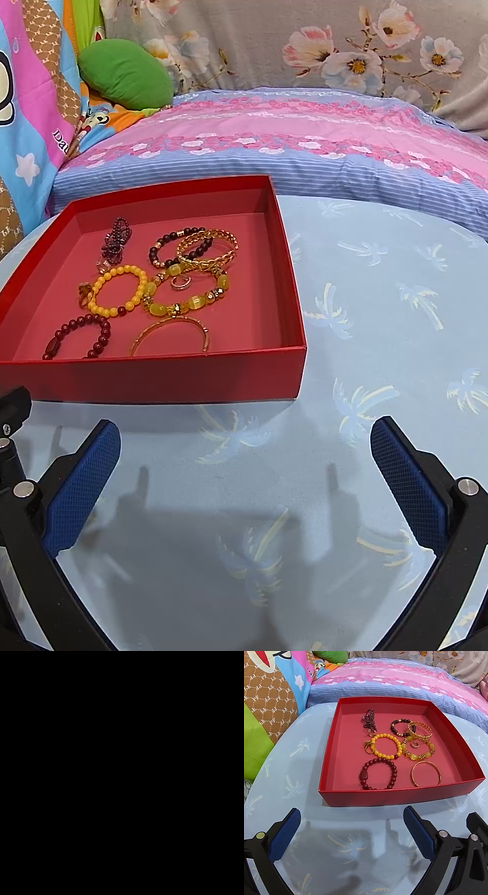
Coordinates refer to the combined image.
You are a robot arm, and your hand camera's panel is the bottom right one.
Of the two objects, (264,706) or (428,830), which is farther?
(264,706)

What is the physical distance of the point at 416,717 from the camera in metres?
0.295

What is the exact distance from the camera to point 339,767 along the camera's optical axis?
0.671 ft

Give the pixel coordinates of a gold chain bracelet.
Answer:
(419, 730)

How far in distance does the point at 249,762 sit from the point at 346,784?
0.710ft

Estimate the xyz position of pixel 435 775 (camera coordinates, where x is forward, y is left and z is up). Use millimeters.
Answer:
(196, -119, -4)

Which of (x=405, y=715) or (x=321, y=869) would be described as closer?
(x=321, y=869)

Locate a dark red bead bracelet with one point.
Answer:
(379, 773)

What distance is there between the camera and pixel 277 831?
59mm

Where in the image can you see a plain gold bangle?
[425,773]

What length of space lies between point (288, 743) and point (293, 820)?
22.4 cm

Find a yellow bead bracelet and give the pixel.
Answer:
(386,745)

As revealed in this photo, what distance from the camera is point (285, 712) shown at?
10.21 inches

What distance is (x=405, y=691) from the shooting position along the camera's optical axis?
345mm

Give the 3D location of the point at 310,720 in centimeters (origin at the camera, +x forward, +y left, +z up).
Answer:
(29.1, 14.1, 13.8)

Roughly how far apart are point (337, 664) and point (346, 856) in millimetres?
903

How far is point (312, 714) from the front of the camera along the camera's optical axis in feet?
1.015

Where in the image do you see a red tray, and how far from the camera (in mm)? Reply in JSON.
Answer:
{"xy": [400, 796], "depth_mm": 144}

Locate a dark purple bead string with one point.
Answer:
[368, 719]

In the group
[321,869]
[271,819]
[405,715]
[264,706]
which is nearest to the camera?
[321,869]

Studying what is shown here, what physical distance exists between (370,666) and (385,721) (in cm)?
60.6

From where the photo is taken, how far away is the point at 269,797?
0.169 meters

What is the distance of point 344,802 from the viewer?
0.495 ft
